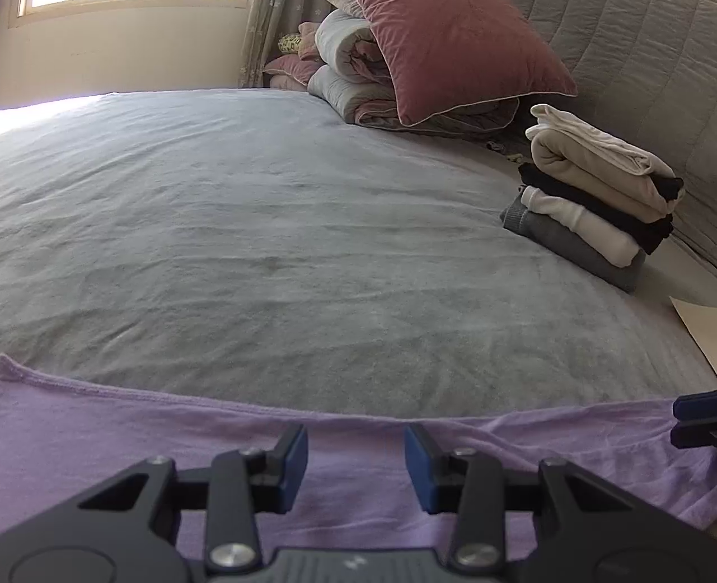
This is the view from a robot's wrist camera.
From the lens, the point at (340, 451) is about 18 centimeters away.
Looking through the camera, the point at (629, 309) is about 39 centimeters away.
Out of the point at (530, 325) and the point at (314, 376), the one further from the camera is the point at (530, 325).
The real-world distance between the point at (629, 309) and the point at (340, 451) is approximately 37 centimeters.
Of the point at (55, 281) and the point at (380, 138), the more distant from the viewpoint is the point at (380, 138).
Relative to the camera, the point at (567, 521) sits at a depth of 6 centimeters.
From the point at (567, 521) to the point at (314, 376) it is 17 centimeters.
